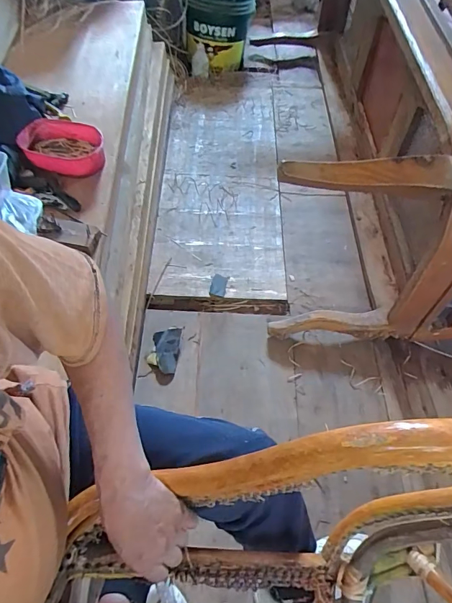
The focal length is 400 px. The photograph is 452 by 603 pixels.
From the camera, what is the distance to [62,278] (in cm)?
35.8

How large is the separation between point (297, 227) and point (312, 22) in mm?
1565

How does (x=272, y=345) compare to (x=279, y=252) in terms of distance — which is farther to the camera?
(x=279, y=252)

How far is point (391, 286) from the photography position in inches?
44.88

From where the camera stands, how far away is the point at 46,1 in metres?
1.23

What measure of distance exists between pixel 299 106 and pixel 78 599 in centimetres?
168.9

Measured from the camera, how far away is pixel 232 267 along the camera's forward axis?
117.7 centimetres

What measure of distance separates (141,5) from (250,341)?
1.11 meters

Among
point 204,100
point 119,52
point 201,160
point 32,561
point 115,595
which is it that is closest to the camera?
point 32,561

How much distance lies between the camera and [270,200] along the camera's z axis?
4.380ft

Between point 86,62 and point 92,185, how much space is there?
53.5 centimetres

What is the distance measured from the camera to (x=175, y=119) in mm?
1523

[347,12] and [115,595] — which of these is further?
[347,12]

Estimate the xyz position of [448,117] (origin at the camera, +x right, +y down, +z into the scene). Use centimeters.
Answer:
(42.2, -34.8, 76.4)

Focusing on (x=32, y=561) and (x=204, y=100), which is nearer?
(x=32, y=561)

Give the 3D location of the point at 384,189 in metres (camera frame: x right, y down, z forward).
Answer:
(0.279, -0.197, 0.709)

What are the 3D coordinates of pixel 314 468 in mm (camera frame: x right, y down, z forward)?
(75, 141, 341)

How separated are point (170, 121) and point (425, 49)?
905mm

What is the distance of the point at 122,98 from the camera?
1083 mm

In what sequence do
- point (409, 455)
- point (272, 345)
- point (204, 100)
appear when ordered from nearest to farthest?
1. point (409, 455)
2. point (272, 345)
3. point (204, 100)

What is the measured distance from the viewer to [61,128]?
3.092ft

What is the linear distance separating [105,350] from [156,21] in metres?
1.54

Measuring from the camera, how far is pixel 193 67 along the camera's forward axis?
1.72 meters
